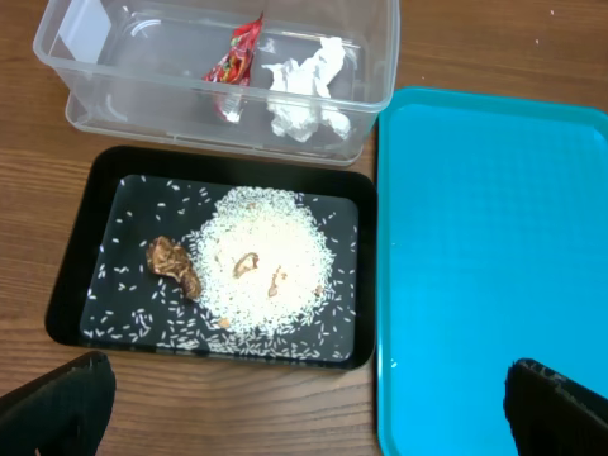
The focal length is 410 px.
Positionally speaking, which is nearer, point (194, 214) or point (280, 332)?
point (280, 332)

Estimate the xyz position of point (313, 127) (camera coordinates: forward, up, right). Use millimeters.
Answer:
(397, 97, 9)

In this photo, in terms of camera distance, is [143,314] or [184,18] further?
[184,18]

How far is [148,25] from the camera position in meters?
0.493

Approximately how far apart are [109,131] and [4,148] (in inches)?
4.24

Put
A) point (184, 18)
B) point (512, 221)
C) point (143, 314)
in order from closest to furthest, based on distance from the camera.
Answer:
point (143, 314)
point (512, 221)
point (184, 18)

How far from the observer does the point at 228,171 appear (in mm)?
410

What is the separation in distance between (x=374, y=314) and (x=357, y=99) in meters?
0.247

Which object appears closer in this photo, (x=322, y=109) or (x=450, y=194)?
(x=322, y=109)

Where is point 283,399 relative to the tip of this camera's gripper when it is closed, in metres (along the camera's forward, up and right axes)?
(0.263, -0.116, -0.019)

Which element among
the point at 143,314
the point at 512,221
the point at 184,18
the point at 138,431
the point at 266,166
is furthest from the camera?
the point at 184,18

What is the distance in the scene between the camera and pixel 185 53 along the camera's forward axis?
0.483 m

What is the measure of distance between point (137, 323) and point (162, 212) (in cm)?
10.9

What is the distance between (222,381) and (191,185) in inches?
7.60

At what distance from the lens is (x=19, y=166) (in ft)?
1.376

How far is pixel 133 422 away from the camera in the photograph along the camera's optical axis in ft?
1.124

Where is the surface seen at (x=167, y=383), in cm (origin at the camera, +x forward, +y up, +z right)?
(35.6, -13.4, -11.7)

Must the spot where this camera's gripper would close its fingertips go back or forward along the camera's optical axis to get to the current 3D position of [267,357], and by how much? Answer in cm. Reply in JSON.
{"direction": "forward", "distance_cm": 27.2}

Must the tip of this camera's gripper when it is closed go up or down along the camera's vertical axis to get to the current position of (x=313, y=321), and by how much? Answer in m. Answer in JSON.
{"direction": "down", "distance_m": 0.052}

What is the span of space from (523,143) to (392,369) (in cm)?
30.7

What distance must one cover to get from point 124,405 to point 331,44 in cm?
41.4

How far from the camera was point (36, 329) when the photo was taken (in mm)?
363

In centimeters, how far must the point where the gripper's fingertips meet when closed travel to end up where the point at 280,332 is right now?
28.8

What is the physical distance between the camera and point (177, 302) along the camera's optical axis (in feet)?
1.240

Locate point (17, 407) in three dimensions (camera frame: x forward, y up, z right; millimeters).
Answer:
(67, -29, -46)

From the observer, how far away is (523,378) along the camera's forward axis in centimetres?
8.7

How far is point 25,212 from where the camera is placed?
402 millimetres
